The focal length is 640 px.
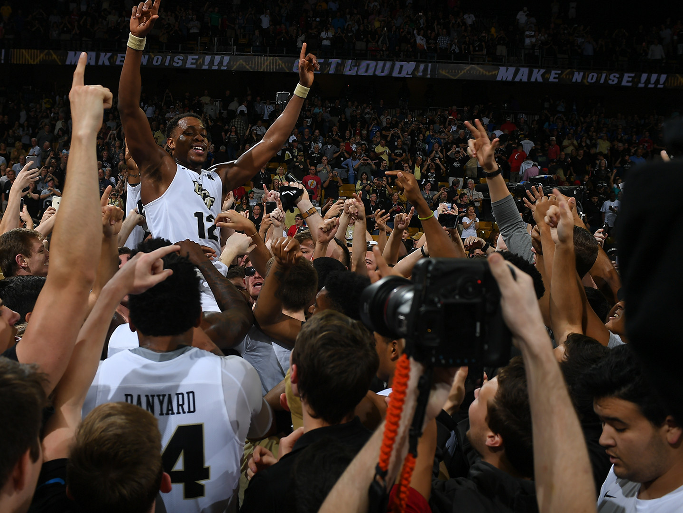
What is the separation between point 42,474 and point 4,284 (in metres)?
1.81

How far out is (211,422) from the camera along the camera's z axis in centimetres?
238

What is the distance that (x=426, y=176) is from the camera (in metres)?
20.5

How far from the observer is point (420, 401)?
58.1 inches

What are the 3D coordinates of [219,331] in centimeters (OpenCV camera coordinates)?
(-61, 37, 313)

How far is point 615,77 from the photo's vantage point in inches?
956

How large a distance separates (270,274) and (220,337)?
1.51 feet

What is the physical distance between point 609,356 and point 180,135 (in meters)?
3.89

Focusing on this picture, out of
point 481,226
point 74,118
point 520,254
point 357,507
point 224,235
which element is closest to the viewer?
point 357,507

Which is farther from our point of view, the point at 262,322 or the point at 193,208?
the point at 193,208

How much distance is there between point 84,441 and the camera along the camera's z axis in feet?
5.83

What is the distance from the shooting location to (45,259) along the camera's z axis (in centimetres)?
431

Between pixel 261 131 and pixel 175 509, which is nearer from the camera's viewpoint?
pixel 175 509

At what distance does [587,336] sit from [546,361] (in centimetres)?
172

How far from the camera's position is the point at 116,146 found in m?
18.0

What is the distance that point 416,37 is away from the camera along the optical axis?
24.2 meters

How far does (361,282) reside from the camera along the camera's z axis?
11.0ft

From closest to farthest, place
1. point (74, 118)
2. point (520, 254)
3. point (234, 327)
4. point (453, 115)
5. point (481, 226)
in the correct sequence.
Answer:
point (74, 118)
point (234, 327)
point (520, 254)
point (481, 226)
point (453, 115)

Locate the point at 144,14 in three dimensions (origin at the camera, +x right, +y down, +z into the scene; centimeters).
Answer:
(-130, -159, 413)

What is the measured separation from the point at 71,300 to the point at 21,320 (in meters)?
1.45

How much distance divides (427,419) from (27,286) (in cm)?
250

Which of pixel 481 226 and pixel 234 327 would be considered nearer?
pixel 234 327

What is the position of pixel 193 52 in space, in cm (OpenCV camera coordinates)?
(-532, -733, 2265)
